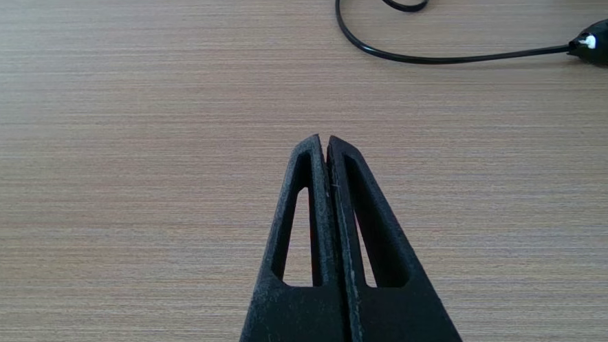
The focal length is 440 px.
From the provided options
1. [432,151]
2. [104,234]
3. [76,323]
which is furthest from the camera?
[432,151]

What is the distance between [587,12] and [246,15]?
0.269 meters

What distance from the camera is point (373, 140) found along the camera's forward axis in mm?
267

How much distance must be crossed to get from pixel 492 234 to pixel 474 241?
1.0 cm

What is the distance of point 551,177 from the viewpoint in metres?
0.248

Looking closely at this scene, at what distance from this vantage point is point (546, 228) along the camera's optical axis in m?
0.228

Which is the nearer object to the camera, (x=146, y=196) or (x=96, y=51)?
(x=146, y=196)

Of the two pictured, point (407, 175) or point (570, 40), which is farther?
point (570, 40)

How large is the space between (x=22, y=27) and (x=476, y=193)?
1.171 feet

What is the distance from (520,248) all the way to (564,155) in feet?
0.242

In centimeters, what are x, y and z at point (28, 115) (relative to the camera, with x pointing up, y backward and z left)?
(3.6, -28.1, 17.9)

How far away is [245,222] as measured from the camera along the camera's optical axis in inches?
9.06

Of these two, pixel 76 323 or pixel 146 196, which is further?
pixel 146 196

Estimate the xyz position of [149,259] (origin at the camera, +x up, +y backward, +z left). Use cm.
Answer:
(-4.3, -21.7, 7.6)

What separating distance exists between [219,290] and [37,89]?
203 millimetres

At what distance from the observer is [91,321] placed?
0.197 meters

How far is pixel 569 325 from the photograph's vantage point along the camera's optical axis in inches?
7.74

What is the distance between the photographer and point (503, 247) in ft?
0.724

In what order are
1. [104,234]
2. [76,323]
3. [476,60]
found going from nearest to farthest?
[76,323] < [104,234] < [476,60]

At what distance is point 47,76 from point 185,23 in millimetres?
108

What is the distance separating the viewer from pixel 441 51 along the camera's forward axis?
32.3 cm

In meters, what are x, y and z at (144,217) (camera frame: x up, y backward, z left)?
(-0.025, -0.232, 0.085)

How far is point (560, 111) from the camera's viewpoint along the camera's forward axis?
281mm
